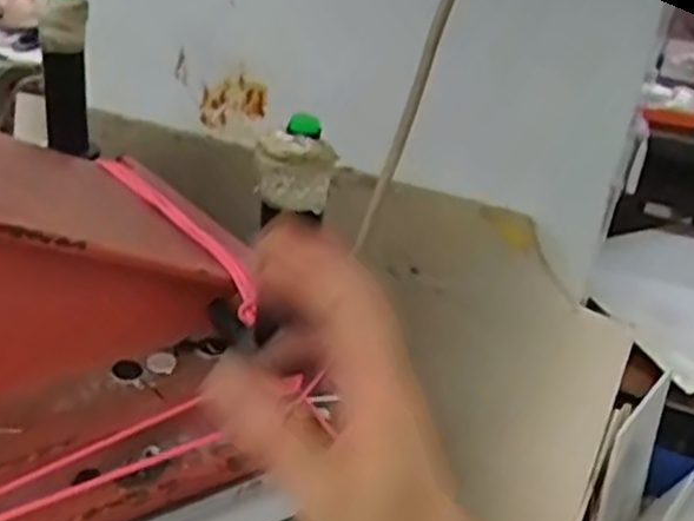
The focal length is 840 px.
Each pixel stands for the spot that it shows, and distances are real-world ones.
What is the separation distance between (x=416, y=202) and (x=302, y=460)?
0.43m

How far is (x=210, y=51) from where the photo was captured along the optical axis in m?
0.73

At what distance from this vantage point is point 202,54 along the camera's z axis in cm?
73.5

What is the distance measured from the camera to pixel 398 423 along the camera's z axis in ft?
1.02

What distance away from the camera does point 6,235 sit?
1.349ft

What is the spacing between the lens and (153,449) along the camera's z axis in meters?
0.46

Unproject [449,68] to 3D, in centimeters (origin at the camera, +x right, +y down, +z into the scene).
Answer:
(8.4, -15.7, 69.8)

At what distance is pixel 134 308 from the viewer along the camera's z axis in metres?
0.49

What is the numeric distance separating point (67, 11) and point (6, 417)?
31.8cm

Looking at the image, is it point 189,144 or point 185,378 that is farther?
point 189,144

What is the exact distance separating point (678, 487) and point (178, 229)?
6.661ft

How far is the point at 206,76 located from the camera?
2.438 ft

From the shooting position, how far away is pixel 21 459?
431mm

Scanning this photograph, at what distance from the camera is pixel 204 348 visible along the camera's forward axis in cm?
52.6

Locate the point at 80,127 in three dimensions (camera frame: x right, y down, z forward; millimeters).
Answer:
(-215, -107, 676)

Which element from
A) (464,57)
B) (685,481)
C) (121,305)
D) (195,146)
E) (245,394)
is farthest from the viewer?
(685,481)

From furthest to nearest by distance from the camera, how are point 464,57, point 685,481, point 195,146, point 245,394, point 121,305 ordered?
point 685,481
point 195,146
point 464,57
point 121,305
point 245,394

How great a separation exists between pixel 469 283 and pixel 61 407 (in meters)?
0.40

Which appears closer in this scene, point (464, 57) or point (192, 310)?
point (192, 310)

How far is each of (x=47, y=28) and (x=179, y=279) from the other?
0.834ft

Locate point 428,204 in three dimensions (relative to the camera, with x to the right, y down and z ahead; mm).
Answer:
(66, -45, 688)

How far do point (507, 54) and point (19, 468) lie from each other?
40.7 cm

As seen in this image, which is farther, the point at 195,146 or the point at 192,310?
the point at 195,146
